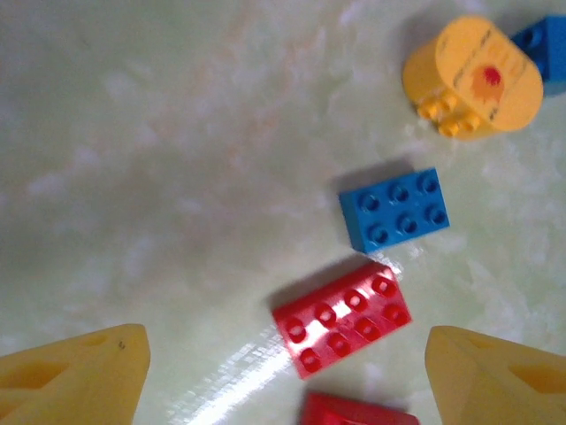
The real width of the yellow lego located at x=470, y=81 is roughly 6 centimeters.
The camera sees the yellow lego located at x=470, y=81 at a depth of 16 centimeters.
